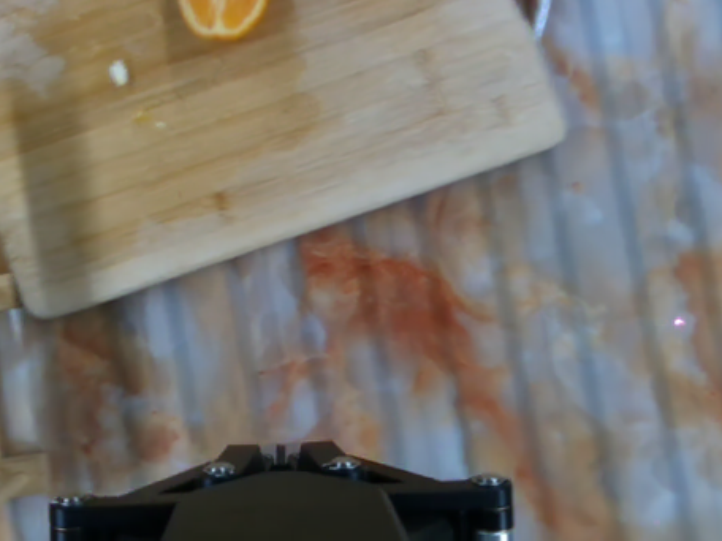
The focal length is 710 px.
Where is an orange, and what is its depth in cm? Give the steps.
Location: (220, 10)
Opposite edges: (179, 5), (266, 5)
Size in pixels = 266 - 179 = 87 px
Actual size: about 4.9 cm
Distance from the camera = focal length * actual size / size in pixels = 710 * 4.9 / 87 = 40.0 cm
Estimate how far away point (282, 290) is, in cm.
43.7
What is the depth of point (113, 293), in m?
0.42
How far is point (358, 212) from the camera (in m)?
0.42
